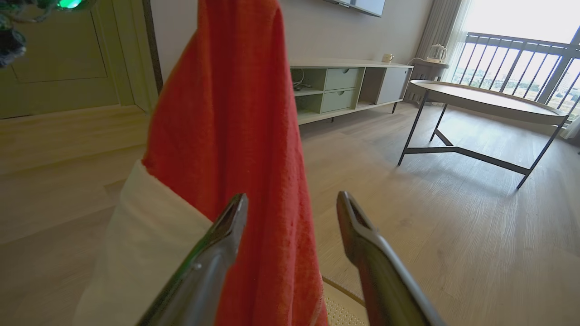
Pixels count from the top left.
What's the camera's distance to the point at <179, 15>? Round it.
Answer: 4 ft.
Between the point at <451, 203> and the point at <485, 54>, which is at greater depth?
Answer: The point at <485, 54>.
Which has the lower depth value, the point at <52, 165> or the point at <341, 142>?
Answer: The point at <52, 165>.
